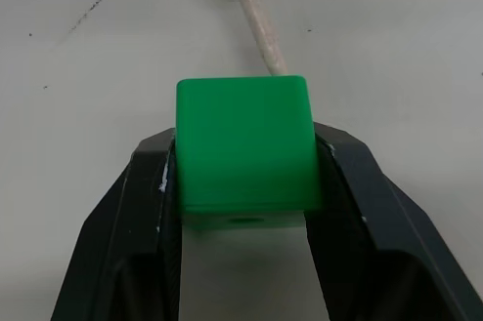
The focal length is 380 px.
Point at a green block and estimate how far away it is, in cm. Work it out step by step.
Location: (245, 147)
Edges: (176, 154), (315, 148)
Size in pixels = sqrt((315 - 176)^2 + (154 - 148)^2) = 139 px
Actual size ≈ 2.7 cm
Distance = focal length * actual size / size in pixels = 380 * 2.7 / 139 = 7.4 cm
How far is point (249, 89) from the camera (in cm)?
8.0
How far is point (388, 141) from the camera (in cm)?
10.1
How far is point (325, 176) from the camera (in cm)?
7.3
